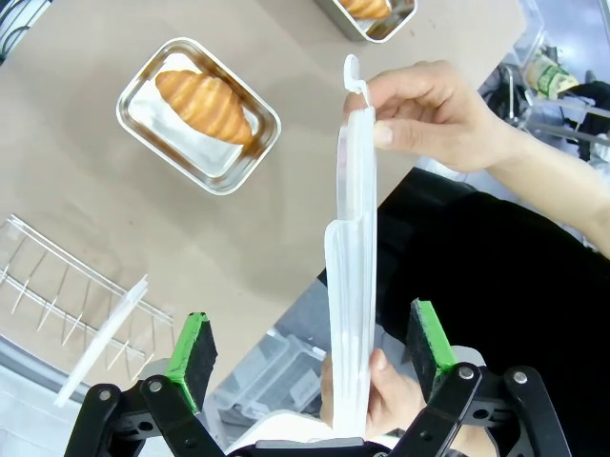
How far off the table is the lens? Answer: 46.6 cm
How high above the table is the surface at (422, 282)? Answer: 6.5 cm
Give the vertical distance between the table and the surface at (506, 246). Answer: 18.6 cm
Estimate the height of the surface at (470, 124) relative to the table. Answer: 30.2 cm
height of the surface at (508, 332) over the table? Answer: 28.0 cm
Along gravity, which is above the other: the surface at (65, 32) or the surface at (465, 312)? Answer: the surface at (465, 312)
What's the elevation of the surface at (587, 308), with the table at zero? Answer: 36.9 cm
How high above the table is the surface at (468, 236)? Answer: 10.1 cm
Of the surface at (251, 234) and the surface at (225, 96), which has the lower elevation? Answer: the surface at (251, 234)
